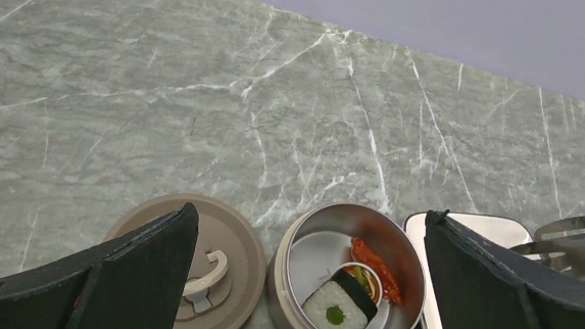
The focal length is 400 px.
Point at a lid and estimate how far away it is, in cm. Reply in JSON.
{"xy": [223, 289], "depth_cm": 28.3}
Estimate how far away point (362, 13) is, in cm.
51.9
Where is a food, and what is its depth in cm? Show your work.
Pixel: (363, 253)
Endpoints: (351, 239), (402, 302)
Size in pixels = sqrt((402 - 351)^2 + (302 - 239)^2) = 81 px
Physical size: about 6.4 cm
Distance from the camera = focal length * physical size / size in pixels = 400 * 6.4 / 81 = 31.6 cm
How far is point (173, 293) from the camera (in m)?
0.13
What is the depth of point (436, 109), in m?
0.50
